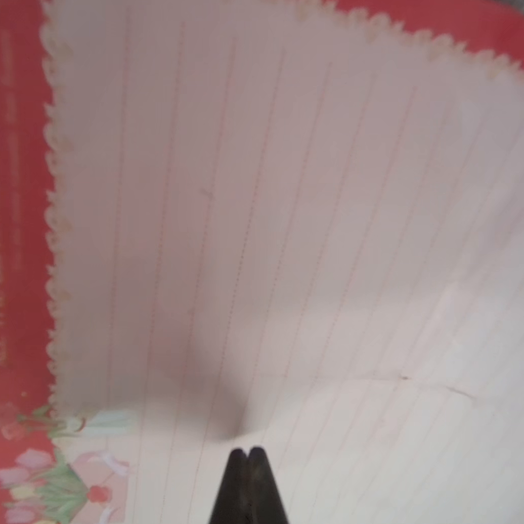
1. is the gripper right of the paper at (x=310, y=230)
Nope
2. How far away along the pointing direction is the paper from the gripper fingertips? Use a full sentence.
The forward distance from the fingertips along the approach axis to the paper is 0.4 inches.
